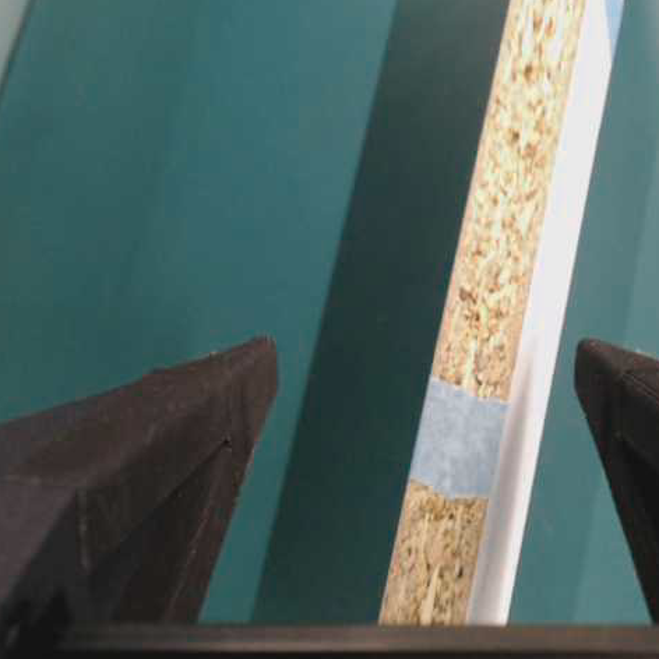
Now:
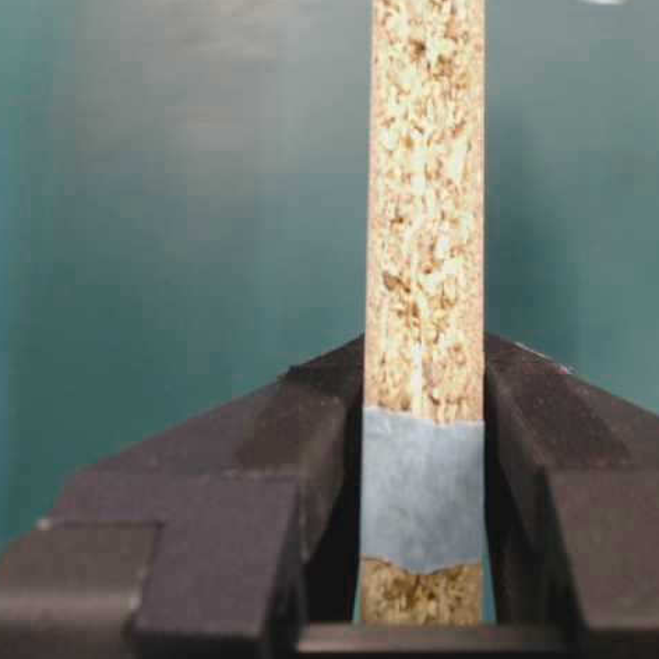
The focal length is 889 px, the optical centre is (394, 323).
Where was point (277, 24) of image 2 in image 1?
out of view
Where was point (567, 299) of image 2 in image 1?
out of view
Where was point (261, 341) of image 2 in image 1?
out of view
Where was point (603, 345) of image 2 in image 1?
out of view
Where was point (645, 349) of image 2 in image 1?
out of view
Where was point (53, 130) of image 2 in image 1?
out of view
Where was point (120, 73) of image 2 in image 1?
out of view
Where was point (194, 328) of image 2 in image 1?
out of view
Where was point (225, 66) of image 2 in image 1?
out of view
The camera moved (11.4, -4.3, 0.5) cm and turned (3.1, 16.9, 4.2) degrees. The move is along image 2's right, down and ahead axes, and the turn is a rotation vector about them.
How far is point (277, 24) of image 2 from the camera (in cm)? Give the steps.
Same point in image 1: out of view, so can't triangulate
Estimated depth ≈ 22.2 cm
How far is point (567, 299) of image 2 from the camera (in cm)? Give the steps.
Same point in image 1: out of view, so can't triangulate
Estimated depth ≈ 20.7 cm
